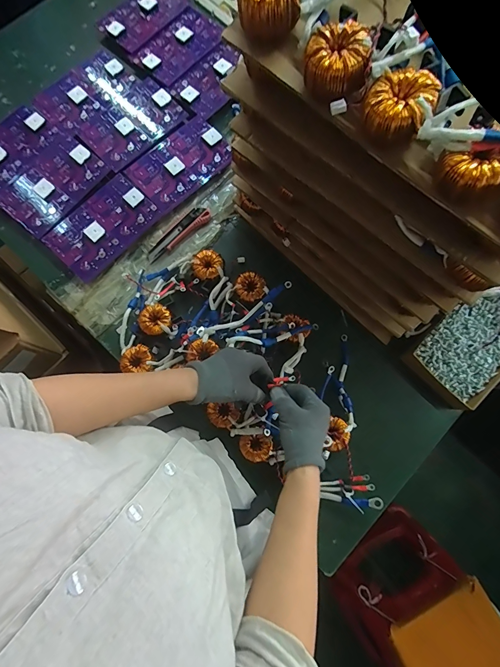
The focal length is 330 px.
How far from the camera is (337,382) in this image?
1.972 ft

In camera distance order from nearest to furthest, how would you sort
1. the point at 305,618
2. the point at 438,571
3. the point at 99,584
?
the point at 99,584, the point at 305,618, the point at 438,571

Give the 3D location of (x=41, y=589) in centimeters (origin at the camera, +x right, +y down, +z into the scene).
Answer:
(-12.4, 15.3, 19.6)

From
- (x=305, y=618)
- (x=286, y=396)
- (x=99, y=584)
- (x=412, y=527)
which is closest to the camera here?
(x=99, y=584)

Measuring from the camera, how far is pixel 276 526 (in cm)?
39.4

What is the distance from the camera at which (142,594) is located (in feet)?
0.728

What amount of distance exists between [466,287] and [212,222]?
0.464 m

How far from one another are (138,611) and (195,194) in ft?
2.110

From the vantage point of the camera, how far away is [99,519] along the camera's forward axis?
0.246 metres

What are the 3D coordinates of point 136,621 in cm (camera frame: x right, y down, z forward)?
(-7.2, 18.2, 20.8)

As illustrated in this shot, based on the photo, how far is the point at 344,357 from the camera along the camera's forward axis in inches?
24.10

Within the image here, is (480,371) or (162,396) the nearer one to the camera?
(162,396)

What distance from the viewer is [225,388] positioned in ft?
1.420

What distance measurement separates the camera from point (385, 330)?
1.995 ft

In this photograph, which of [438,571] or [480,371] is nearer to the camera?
[480,371]

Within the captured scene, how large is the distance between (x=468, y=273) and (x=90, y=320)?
60.7 cm

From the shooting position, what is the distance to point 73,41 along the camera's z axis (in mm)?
755

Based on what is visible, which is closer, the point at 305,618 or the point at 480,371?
the point at 305,618

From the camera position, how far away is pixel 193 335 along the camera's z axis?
0.589m

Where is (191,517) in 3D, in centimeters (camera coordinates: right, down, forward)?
(-5.3, 16.7, 29.8)

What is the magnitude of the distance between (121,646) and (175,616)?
4.3 cm

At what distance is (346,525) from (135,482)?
0.413 m

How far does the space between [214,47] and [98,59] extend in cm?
25.3
